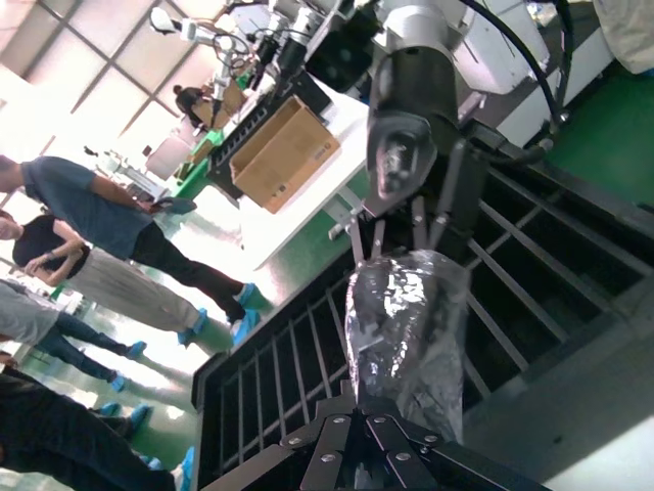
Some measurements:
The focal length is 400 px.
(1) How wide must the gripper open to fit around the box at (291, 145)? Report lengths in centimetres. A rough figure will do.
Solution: 30cm
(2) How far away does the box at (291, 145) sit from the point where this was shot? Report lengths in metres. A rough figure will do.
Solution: 1.15m
